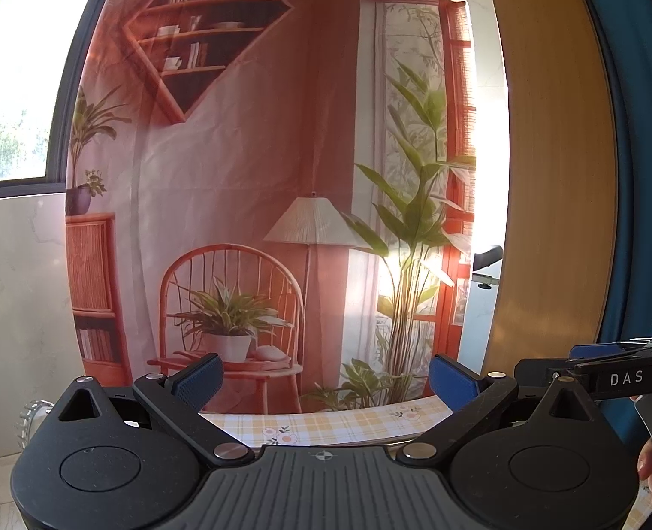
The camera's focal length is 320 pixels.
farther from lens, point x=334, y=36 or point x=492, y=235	point x=492, y=235
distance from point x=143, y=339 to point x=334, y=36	1026 mm
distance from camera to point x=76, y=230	726 mm
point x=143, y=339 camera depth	812 mm
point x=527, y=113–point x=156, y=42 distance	1051 mm
